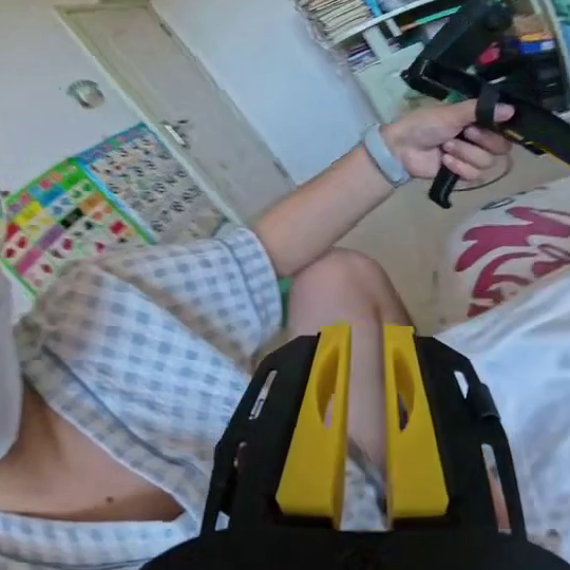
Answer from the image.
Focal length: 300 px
**Could you tell me how far apart the spot at pixel 442,476 and the spot at pixel 253,469 really are? Reply in plain English.**
Going straight from the spot at pixel 442,476 to the spot at pixel 253,469 covers 45 mm.

**Along the viewing direction, how far away is the spot at pixel 442,476? Reply in plain English.**
The spot at pixel 442,476 has a depth from the camera of 51 mm.

**Is the camera more than 51 mm away from the spot at pixel 552,434? (Y/N)**
Y

**Report the depth value at the spot at pixel 500,238. Reply in plain English.**
From the viewpoint of this photo, the spot at pixel 500,238 is 243 mm away.

**Where along the depth axis is the spot at pixel 365,114, counting from the camera? Reply in plain English.**
Looking through the camera, the spot at pixel 365,114 is about 2094 mm away.

**If I'm looking through this camera, how far away is the spot at pixel 253,469? Reply in plain English.**
The camera depth at the spot at pixel 253,469 is 64 mm.

**What depth would a depth sensor at the camera report for the spot at pixel 291,108? Reply in plain English.**
The camera's distance to the spot at pixel 291,108 comes out to 2151 mm.

